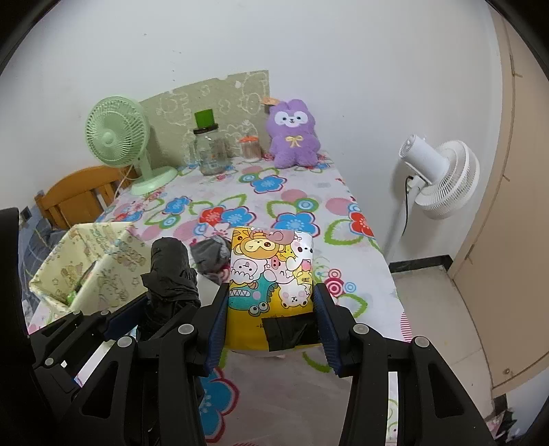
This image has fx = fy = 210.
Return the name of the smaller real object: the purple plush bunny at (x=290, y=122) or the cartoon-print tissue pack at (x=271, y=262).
the cartoon-print tissue pack
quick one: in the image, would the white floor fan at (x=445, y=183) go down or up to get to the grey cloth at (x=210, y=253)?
down
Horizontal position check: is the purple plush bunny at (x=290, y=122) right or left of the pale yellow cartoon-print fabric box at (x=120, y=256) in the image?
right
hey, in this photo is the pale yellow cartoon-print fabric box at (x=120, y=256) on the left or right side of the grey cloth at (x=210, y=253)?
left
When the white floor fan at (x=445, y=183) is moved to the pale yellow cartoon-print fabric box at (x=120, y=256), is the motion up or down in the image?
down
